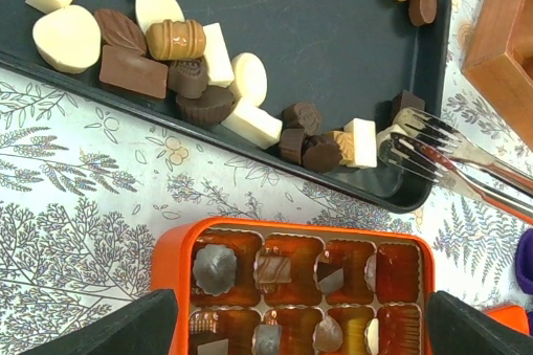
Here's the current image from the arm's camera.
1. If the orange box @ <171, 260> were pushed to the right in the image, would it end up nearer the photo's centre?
yes
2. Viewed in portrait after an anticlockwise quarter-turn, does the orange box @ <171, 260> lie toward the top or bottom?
bottom
